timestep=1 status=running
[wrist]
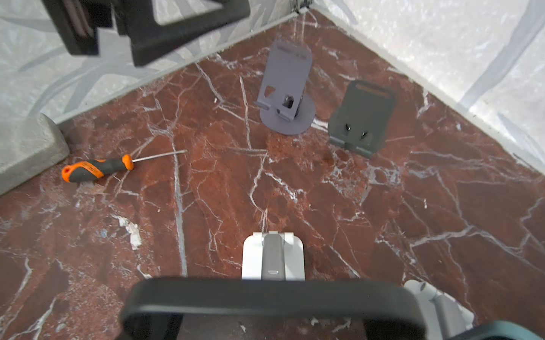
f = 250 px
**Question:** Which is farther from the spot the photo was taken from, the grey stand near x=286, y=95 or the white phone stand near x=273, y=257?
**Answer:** The grey stand sits farther back.

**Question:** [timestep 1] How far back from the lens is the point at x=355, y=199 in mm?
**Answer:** About 323 millimetres.

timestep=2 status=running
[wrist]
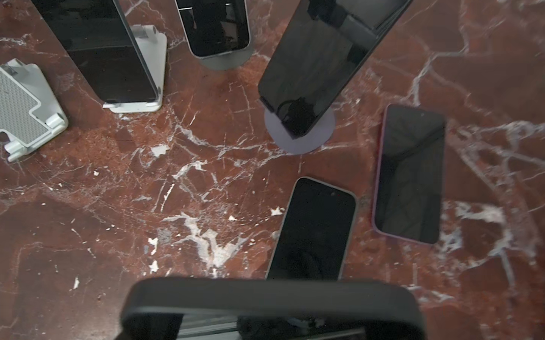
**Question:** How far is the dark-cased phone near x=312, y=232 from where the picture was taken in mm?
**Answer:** Somewhere near 277 millimetres.

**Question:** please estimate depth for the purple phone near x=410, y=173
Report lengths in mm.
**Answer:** 293 millimetres or so.

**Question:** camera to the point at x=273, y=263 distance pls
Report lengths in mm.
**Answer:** Somewhere near 270 millimetres.

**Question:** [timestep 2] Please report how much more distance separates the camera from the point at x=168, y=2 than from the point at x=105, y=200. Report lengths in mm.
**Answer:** 68 millimetres behind.

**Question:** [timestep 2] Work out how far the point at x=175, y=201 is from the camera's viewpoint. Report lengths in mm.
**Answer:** It's roughly 293 millimetres from the lens.

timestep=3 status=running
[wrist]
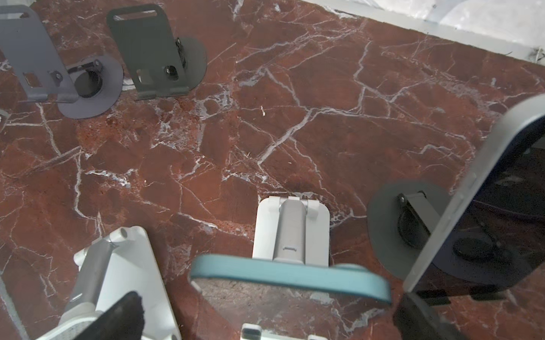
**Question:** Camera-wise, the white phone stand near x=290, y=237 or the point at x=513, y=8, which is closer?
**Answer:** The nearer one is the white phone stand near x=290, y=237.

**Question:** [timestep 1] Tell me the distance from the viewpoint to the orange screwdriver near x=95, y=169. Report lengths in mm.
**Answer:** Roughly 319 millimetres from the viewpoint.

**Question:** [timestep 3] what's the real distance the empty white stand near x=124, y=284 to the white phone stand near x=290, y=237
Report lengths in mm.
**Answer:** About 157 millimetres, straight-line.

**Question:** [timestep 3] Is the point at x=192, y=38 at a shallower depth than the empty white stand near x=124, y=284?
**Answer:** No

